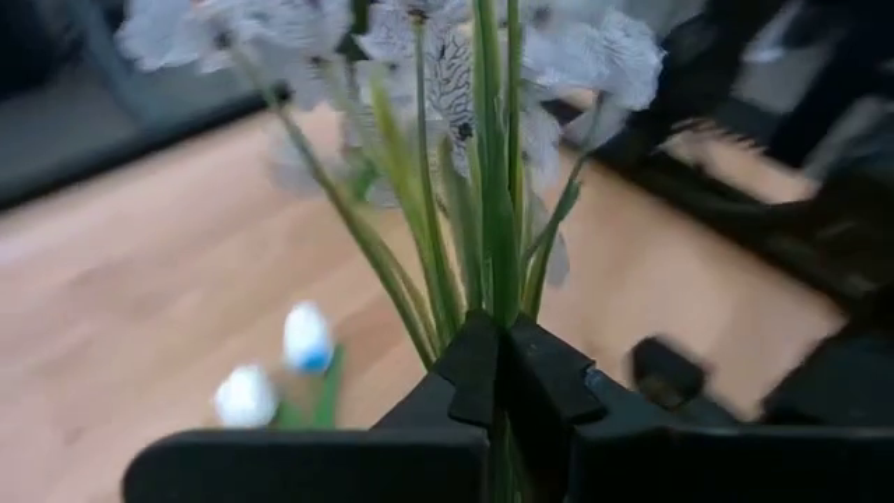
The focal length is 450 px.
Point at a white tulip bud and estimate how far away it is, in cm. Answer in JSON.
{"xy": [246, 400], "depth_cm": 29.6}
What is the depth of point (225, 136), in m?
0.517
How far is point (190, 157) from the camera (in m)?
0.488
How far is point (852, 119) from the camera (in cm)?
71.0
